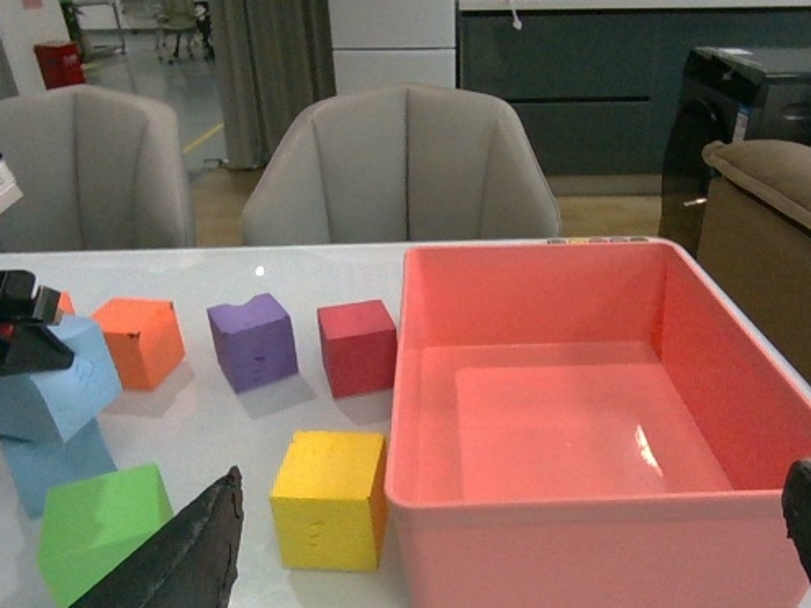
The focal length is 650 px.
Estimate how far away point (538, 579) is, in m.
0.345
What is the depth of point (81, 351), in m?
0.412
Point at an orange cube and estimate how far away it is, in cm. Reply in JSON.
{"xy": [140, 341], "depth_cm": 55.9}
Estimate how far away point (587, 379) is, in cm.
58.6
